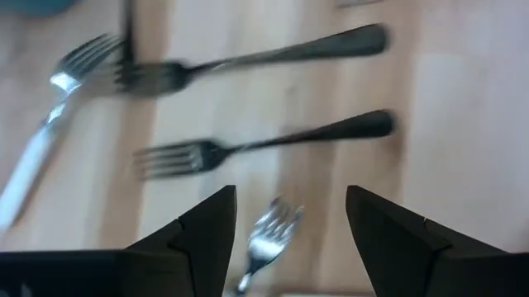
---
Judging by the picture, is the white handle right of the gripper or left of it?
left

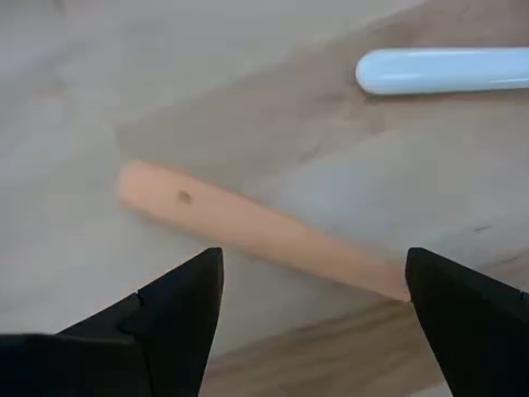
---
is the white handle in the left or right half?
right

